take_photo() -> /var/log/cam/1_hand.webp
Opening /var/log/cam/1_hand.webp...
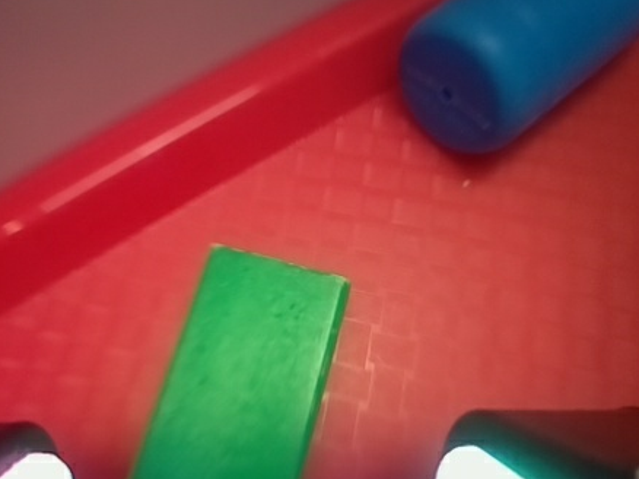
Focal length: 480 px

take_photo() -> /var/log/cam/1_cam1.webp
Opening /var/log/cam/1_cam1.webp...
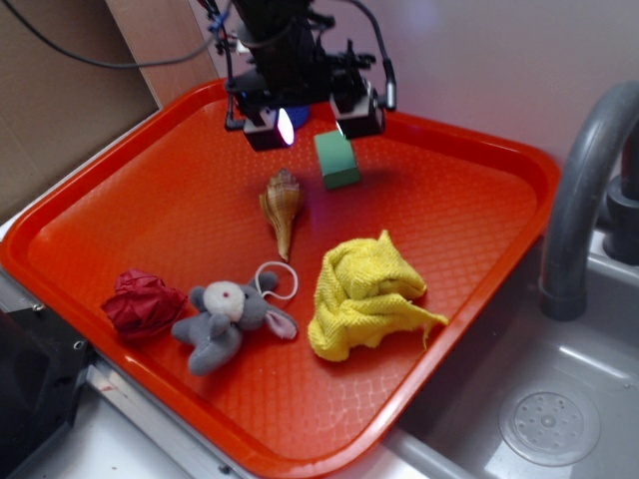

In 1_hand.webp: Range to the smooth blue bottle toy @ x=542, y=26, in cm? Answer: 12.4 cm
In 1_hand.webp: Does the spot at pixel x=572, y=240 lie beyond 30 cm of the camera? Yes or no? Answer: no
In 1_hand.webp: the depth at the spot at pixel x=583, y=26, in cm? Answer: 13.0 cm
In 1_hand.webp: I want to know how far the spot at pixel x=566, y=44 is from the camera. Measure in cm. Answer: 12.8 cm
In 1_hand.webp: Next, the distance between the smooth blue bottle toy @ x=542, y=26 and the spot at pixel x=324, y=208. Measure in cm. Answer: 6.8 cm
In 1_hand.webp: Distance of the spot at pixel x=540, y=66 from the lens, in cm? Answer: 12.5 cm
